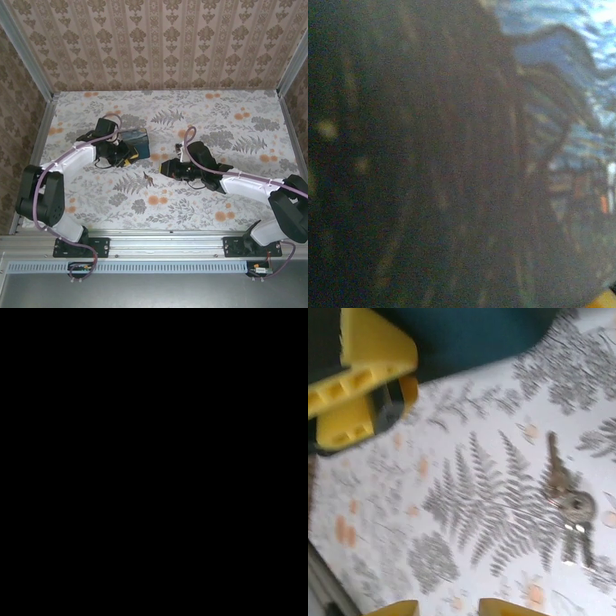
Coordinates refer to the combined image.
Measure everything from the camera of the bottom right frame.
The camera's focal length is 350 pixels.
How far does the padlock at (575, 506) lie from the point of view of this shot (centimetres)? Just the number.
19.5
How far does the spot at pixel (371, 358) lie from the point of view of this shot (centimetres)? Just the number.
15.2
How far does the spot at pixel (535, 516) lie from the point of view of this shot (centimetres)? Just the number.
21.6
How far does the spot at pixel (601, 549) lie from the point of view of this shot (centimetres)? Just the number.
18.2
